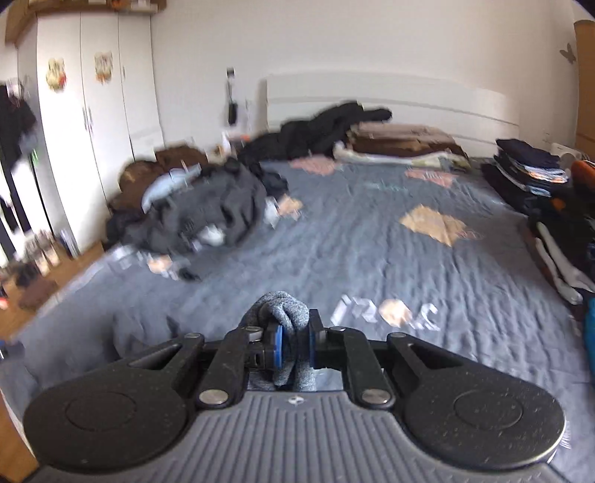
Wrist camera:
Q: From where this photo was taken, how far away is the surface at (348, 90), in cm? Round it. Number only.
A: 148
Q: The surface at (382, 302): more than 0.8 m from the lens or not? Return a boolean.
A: false
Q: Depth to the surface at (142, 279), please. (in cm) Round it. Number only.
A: 59
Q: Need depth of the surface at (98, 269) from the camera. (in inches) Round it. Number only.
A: 25
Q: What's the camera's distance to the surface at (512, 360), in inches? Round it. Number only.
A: 14
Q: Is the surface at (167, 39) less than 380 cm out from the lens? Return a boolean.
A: true
